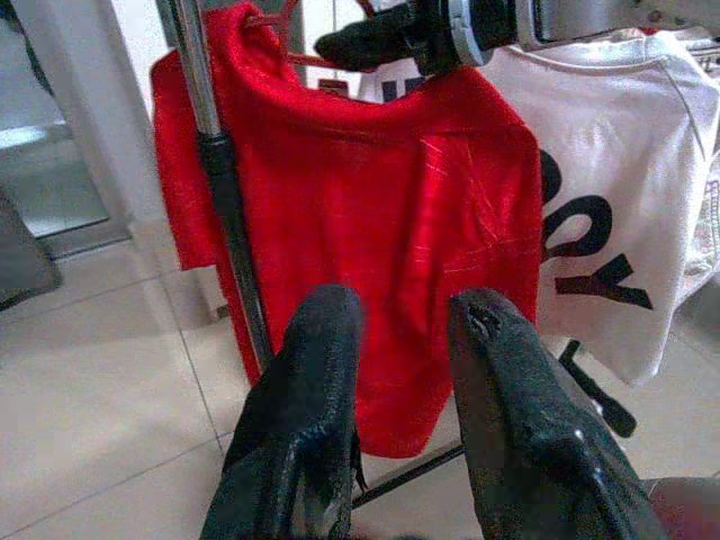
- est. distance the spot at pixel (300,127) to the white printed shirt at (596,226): 30.1 cm
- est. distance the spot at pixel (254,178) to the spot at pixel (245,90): 7.6 cm
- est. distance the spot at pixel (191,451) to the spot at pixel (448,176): 78.6 cm
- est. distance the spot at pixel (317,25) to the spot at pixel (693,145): 66.0 cm
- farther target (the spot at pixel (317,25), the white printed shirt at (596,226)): the spot at pixel (317,25)
